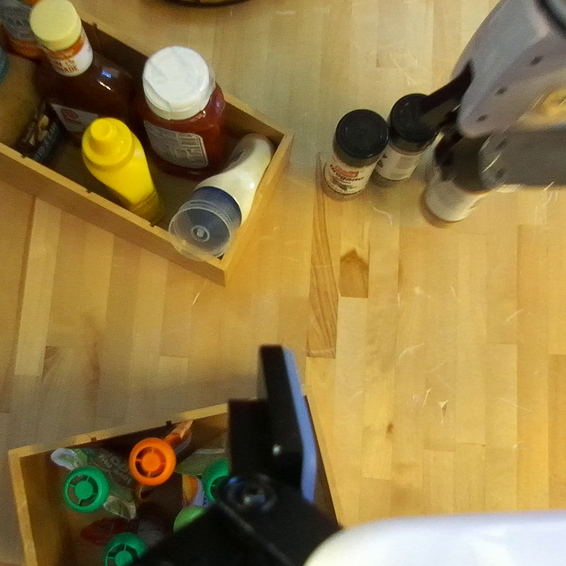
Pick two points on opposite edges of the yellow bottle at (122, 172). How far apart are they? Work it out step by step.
True size ≈ 3.9 cm
Edge pixels: (107, 186), (144, 155)
Apparent size = √((144 - 107)² + (186 - 155)²) = 48 px
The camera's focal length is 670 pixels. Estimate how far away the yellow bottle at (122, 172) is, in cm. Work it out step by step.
Depth = focal length · true size / apparent size = 670 · 3.9 / 48 = 54.4 cm
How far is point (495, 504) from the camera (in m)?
0.602
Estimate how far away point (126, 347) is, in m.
0.645
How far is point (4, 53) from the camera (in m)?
0.515
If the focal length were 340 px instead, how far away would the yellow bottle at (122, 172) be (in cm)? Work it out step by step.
Depth = focal length · true size / apparent size = 340 · 3.9 / 48 = 27.6 cm
